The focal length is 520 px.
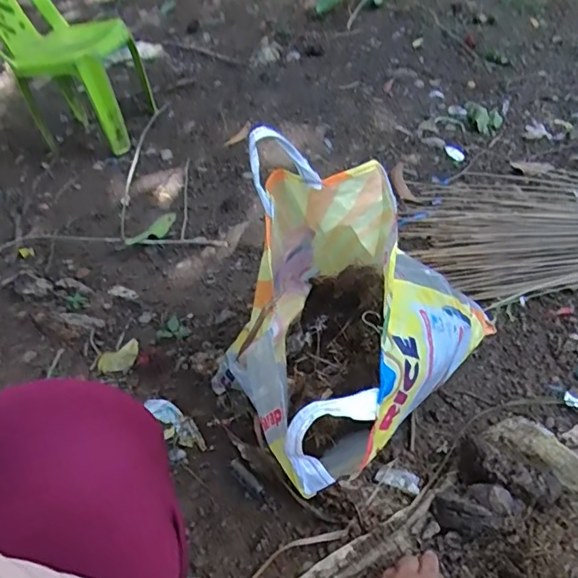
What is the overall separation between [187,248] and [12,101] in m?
1.084

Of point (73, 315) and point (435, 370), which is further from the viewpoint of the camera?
point (73, 315)

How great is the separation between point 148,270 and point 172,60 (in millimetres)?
867

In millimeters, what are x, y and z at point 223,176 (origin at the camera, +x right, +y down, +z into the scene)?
(-141, -242, 1113)

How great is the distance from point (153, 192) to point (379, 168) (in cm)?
67.1

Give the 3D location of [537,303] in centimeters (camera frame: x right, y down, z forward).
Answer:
(38.5, 2.3, 80.4)

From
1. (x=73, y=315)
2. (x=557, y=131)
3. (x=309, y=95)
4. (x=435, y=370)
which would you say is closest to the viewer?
(x=435, y=370)

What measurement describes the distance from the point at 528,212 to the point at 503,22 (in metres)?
1.011

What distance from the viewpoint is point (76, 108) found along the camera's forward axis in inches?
58.74

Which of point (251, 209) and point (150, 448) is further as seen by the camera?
point (251, 209)

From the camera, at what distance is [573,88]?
1.319 meters

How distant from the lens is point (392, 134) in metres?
1.165

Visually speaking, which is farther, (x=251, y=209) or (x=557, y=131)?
(x=557, y=131)

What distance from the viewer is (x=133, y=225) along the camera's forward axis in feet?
3.467

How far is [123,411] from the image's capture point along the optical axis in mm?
291

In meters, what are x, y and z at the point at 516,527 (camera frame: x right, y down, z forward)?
(0.246, 0.258, 0.559)

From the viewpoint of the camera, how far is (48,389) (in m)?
0.270

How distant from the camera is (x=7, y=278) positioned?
3.200 ft

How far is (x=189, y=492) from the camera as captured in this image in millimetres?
648

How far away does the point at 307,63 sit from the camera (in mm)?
1436

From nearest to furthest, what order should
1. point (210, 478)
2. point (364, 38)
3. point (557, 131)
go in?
1. point (210, 478)
2. point (557, 131)
3. point (364, 38)

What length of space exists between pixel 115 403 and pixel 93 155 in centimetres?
113.2

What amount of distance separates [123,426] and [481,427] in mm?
523
